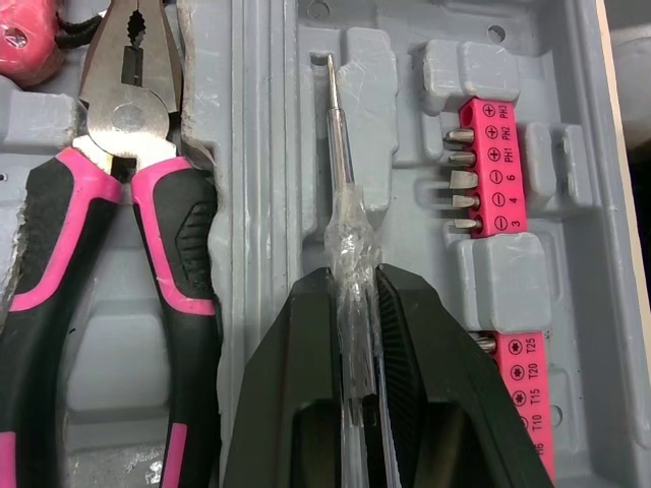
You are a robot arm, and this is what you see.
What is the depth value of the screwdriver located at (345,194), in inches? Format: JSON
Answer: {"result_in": 4.3}
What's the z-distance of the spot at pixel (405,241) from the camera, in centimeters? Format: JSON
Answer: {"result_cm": 13.2}
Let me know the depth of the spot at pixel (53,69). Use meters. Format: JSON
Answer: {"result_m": 0.118}
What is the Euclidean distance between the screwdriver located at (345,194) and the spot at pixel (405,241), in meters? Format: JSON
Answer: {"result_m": 0.034}
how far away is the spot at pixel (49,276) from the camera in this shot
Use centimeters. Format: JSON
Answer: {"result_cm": 10.2}
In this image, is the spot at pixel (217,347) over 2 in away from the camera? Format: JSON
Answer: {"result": true}
